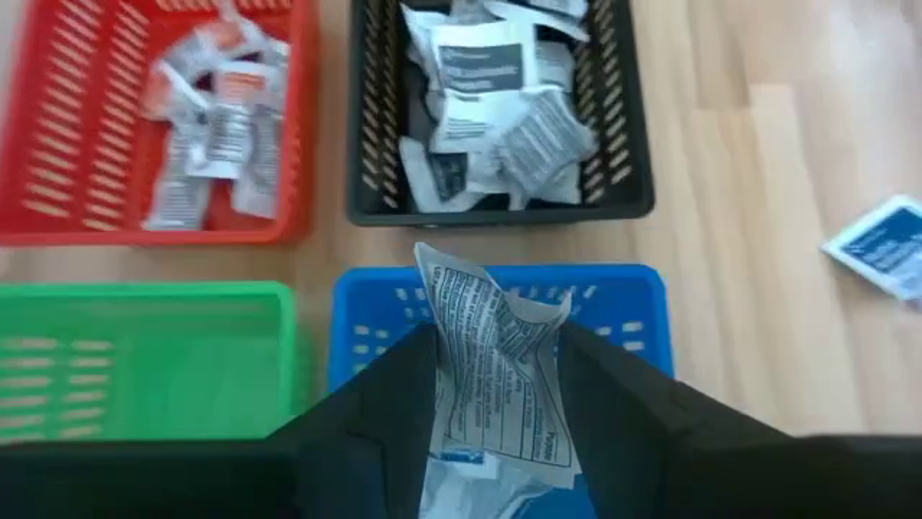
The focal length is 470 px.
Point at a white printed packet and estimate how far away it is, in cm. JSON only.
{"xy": [484, 52], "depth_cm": 19.8}
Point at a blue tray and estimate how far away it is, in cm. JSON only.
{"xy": [620, 290], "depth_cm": 16.9}
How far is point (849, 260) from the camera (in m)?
0.211
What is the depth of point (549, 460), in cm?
11.6
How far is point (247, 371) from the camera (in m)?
0.210
